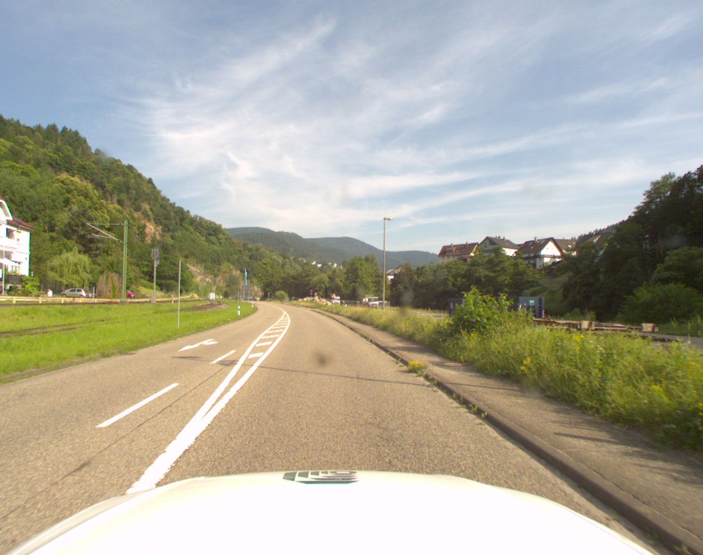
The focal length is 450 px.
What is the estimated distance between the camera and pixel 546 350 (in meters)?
8.53

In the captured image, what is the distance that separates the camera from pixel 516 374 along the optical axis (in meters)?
8.37

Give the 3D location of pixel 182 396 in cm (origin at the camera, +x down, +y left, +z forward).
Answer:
(195, 282, 715)

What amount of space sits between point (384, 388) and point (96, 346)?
1006 cm

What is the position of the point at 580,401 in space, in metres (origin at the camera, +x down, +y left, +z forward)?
(1.57, -2.86, 5.91)

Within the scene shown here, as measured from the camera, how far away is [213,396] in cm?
702

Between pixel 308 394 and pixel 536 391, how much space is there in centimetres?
363

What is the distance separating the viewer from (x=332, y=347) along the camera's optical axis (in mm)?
15168

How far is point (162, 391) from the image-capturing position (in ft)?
24.6

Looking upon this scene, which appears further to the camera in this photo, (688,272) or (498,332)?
(688,272)

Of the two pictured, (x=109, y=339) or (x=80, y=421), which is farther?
(x=109, y=339)

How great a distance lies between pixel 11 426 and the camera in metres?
5.28

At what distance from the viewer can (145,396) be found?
23.5ft

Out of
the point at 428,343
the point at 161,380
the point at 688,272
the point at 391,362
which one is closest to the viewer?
the point at 161,380

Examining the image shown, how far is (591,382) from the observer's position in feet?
20.7

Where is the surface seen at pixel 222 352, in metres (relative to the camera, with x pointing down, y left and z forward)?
(2.33, 4.06, 13.59)

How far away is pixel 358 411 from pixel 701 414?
3711 mm

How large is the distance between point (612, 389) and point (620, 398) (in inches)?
8.9

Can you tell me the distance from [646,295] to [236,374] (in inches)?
1969

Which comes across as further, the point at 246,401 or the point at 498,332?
the point at 498,332

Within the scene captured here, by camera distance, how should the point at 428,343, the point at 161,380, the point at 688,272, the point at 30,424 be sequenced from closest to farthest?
the point at 30,424
the point at 161,380
the point at 428,343
the point at 688,272

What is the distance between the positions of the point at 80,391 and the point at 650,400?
8.43 m

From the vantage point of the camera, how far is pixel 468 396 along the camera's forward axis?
6893 millimetres
